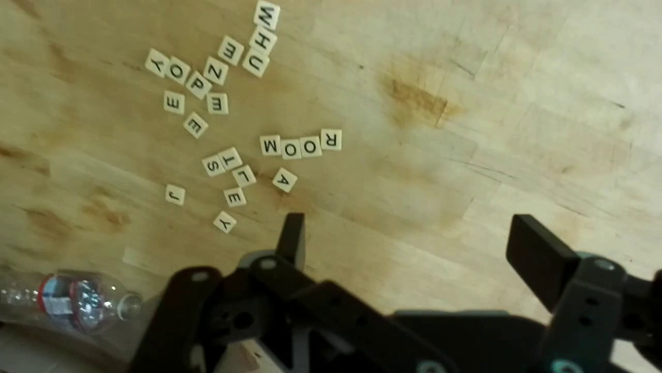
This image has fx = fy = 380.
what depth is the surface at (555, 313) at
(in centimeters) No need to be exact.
Maybe 9 cm.

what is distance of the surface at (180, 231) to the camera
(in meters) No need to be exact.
It's 0.41 m away.

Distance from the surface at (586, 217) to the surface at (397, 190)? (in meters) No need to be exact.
Around 0.17 m, point to point.

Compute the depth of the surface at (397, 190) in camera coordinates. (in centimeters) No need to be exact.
The surface at (397, 190) sits about 35 cm away.

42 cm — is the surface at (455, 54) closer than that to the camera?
yes

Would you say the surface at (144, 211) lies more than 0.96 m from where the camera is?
no

